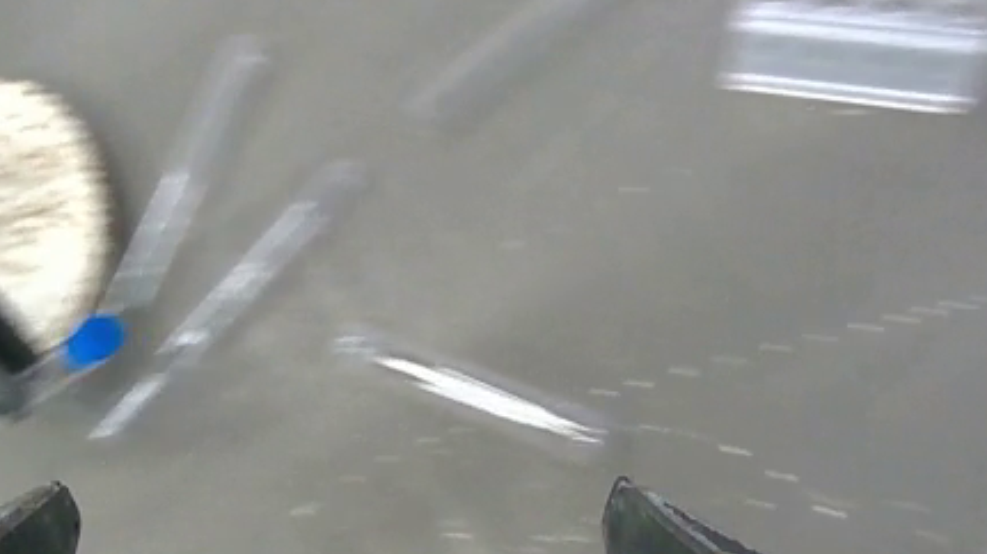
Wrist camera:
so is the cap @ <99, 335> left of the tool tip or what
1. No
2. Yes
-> 2
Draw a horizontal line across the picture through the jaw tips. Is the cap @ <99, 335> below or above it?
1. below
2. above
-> 2
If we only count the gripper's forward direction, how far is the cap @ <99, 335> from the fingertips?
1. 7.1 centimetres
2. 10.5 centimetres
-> 2
